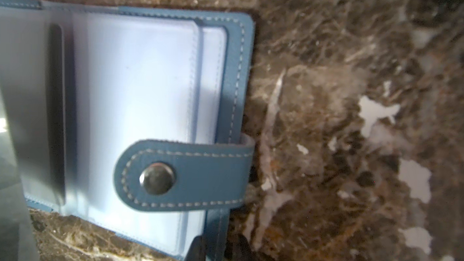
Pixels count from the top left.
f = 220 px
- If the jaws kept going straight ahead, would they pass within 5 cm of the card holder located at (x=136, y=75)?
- no
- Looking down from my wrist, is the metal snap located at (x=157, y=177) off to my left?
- yes
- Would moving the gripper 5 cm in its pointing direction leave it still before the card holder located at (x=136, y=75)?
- no
